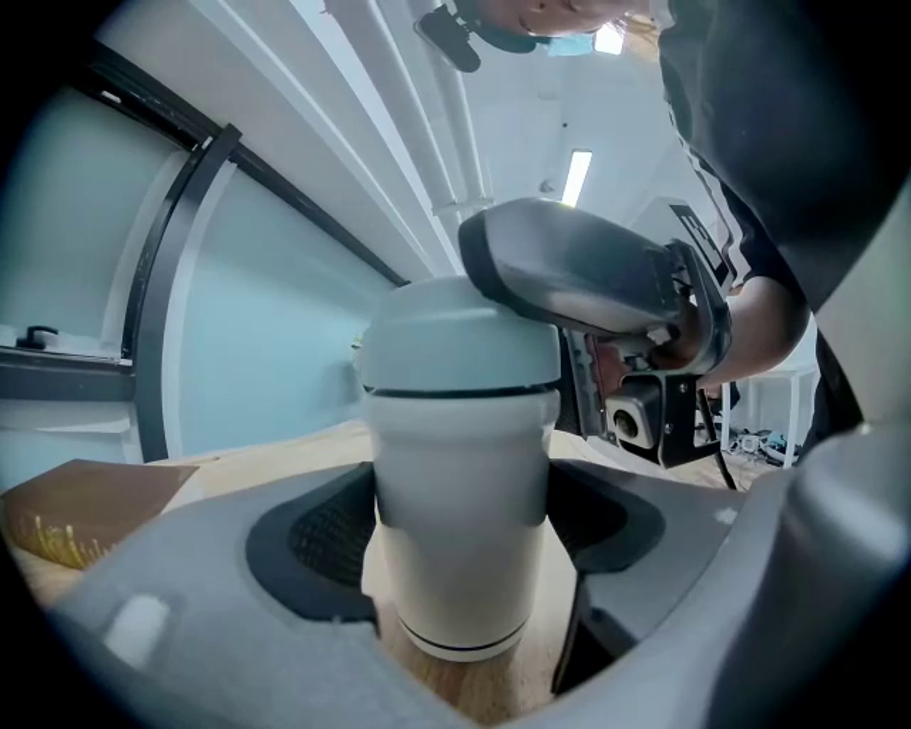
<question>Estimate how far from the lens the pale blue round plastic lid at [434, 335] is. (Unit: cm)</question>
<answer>Looks like 5.6 cm.</answer>
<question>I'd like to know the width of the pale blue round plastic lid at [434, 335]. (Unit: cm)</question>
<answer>It measures about 3.1 cm.</answer>
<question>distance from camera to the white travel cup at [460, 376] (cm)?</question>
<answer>Maybe 5.6 cm.</answer>
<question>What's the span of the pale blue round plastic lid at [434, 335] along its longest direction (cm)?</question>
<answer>That's around 6.1 cm.</answer>
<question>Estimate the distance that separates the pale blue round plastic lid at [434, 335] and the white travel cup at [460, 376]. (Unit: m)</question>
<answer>Around 0.013 m.</answer>
